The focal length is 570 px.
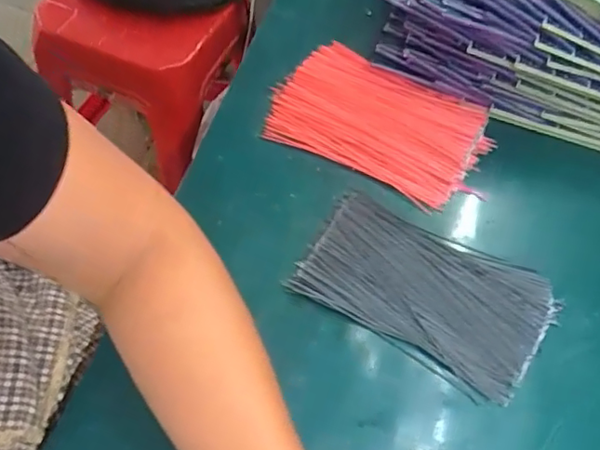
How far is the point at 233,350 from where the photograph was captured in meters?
0.294

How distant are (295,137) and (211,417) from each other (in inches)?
11.26

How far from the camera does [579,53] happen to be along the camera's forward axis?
18.44 inches

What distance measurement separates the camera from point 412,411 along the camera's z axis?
1.302 feet

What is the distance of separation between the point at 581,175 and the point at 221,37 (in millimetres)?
642

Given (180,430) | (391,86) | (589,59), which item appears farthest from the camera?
(391,86)

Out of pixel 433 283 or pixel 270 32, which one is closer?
pixel 433 283

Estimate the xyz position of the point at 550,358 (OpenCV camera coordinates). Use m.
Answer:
(0.189, 0.101, 0.427)

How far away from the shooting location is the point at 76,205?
284 mm

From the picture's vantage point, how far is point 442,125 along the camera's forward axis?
1.674ft

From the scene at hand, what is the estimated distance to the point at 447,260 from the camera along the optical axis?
0.447 m

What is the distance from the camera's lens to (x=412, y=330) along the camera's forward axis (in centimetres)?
42.3

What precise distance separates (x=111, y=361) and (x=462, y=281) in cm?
26.3

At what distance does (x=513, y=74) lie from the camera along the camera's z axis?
517 mm

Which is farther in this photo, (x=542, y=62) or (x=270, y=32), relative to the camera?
(x=270, y=32)

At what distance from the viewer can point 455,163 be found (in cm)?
49.9

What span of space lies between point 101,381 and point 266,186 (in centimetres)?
20.2

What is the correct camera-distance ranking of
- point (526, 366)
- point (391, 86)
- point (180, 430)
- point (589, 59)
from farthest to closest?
point (391, 86) > point (589, 59) > point (526, 366) > point (180, 430)

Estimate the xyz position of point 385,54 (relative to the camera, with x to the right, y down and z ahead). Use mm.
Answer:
(86, -171, 569)

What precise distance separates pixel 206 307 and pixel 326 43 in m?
0.367

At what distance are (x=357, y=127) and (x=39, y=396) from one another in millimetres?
340

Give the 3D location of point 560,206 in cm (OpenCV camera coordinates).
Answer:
(24.8, -1.7, 53.9)

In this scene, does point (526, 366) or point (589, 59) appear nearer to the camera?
point (526, 366)
